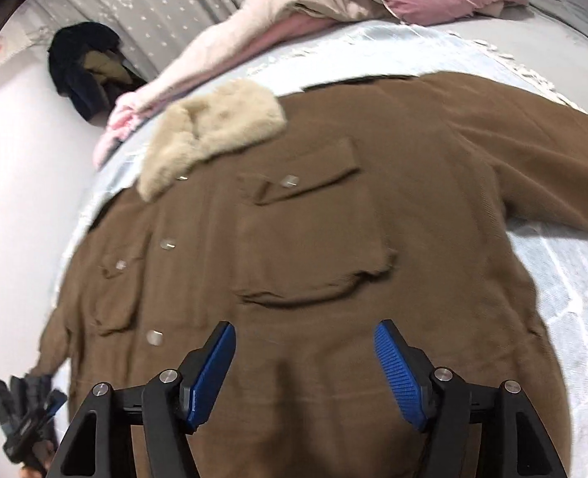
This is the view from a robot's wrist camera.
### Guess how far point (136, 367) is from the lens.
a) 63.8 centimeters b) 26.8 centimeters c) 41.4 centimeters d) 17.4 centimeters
d

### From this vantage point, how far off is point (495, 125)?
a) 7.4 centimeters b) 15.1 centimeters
b

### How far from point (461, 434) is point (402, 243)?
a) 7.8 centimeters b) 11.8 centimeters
b

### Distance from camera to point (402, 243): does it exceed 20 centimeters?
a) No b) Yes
a

